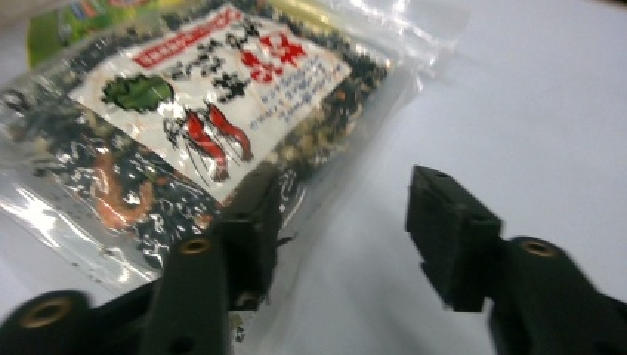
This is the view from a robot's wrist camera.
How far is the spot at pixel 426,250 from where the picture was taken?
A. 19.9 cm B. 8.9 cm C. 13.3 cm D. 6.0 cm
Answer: B
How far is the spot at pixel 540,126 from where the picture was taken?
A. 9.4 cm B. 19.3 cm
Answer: B
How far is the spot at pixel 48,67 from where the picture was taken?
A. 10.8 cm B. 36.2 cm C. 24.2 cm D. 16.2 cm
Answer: D
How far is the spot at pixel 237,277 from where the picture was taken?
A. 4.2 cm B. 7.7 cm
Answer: B
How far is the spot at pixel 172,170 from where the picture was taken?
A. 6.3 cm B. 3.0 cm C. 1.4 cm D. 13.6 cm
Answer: D
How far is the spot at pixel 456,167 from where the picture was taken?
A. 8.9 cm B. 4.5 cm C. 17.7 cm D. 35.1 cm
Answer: C
